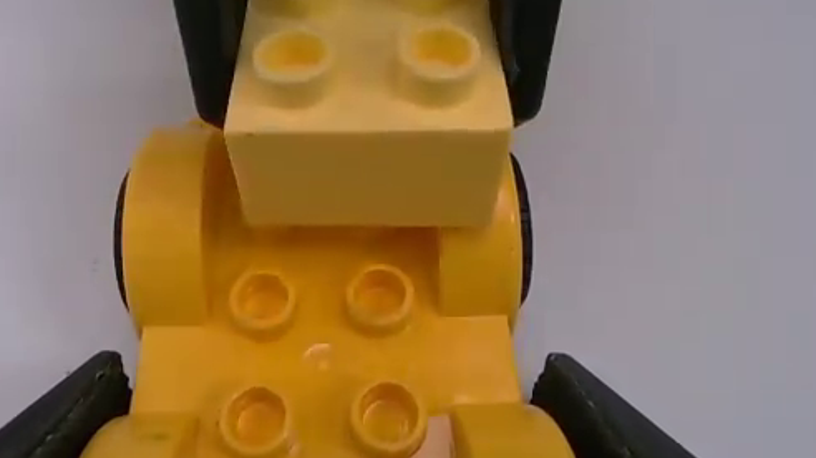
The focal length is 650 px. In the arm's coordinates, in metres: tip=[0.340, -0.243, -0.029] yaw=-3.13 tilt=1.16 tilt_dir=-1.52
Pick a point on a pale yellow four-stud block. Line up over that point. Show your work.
Pale yellow four-stud block: at (369, 110)
Spot straight below the gripper: (326, 392)
Gap right in the image ≈ 0.009 m
Gap up in the image ≈ 0.018 m
Image right, in the arm's axes = (cos(yaw), sin(yaw)) = (cos(-3.13), sin(-3.13)) = (-1.000, -0.012)
Image up, in the arm's axes = (-sin(yaw), cos(yaw)) = (0.012, -1.000)
Move = gap right * image right + gap up * image up = 0.009 * (-1.000, -0.012) + 0.018 * (0.012, -1.000) = (-0.009, -0.018) m
Target = tip + move = (0.340, -0.243) + (-0.009, -0.018) = (0.331, -0.261) m
Length of the move = sqrt((-0.009)^2 + (-0.018)^2) = 0.02012 m
Lined up already (within 0.02 m)? 0.02012 >= 0.02, so no
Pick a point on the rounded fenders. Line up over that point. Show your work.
Rounded fenders: at (165, 236)
Spot straight below the gripper: (326, 392)
Gap right in the image ≈ -0.021 m
Gap up in the image ≈ 0.014 m
Image right, in the arm's axes = (cos(yaw), sin(yaw)) = (cos(-3.13), sin(-3.13)) = (-1.000, -0.012)
Image up, in the arm's axes = (-sin(yaw), cos(yaw)) = (0.012, -1.000)
Move = gap right * image right + gap up * image up = -0.021 * (-1.000, -0.012) + 0.014 * (0.012, -1.000) = (0.021, -0.014) m
Target = tip + move = (0.340, -0.243) + (0.021, -0.014) = (0.361, -0.257) m
Length of the move = sqrt(0.021^2 + (-0.014)^2) = 0.025 m
Lined up already (within 0.02 m)? 0.025 >= 0.02, so no
